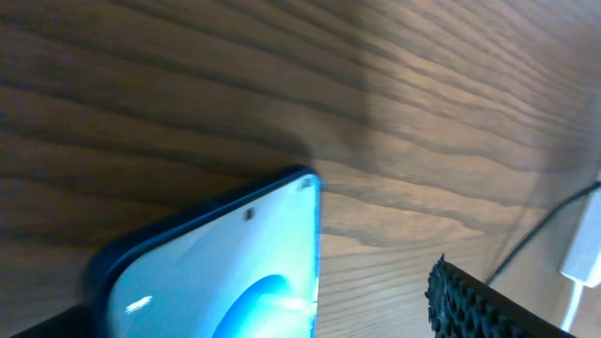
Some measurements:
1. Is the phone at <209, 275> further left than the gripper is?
yes
